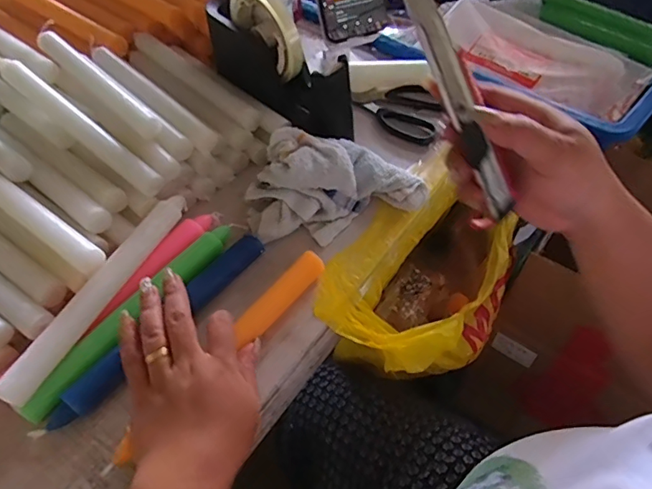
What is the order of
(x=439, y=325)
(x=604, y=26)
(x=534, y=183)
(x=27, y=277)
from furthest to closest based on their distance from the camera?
(x=604, y=26)
(x=439, y=325)
(x=27, y=277)
(x=534, y=183)

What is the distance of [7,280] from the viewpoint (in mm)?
415

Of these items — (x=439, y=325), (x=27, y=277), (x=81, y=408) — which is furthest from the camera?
(x=439, y=325)

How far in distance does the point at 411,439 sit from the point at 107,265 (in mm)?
333

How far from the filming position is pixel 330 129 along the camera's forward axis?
1.703 feet

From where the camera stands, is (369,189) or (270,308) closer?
(270,308)

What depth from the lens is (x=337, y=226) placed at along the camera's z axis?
474 mm

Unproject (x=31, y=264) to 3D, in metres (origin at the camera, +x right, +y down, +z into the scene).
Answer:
(-0.234, 0.017, 0.423)

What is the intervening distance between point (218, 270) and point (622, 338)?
0.341 metres

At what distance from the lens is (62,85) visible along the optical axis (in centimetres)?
53.4

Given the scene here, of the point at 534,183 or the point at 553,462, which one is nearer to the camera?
the point at 553,462

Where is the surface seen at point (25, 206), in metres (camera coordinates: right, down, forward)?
(-0.245, -0.030, 0.437)

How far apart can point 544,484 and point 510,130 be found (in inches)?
7.99

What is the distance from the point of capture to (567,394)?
0.620 metres

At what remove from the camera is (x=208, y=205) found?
50.5 centimetres

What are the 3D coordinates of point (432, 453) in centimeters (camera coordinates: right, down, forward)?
(10.8, 21.1, 48.4)

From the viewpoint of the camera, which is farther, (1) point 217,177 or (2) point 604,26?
(2) point 604,26

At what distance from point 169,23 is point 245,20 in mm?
114

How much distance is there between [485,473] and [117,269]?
31.7cm

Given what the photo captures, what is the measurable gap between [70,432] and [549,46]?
2.369 ft

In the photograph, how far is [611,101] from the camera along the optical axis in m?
0.660

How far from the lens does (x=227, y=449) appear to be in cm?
31.6

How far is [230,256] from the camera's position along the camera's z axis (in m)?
0.448
